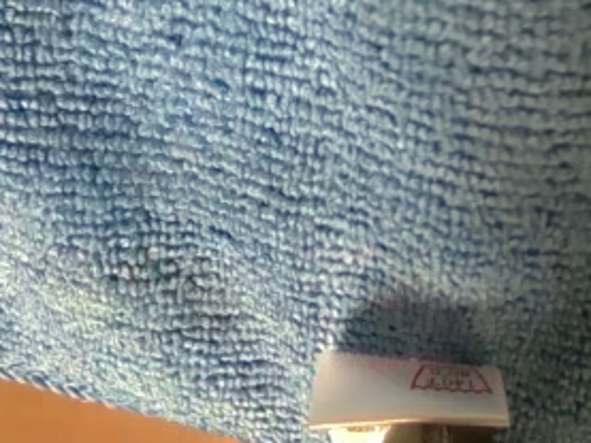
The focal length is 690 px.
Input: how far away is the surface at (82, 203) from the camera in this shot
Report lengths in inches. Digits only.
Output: 3.7
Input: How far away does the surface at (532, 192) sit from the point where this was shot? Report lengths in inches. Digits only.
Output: 2.8
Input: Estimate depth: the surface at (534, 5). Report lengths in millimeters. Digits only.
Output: 61
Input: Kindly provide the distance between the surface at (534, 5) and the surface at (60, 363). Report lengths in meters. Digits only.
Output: 0.088
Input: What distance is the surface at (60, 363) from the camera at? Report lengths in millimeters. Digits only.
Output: 114
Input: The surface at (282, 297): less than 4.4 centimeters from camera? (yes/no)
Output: No
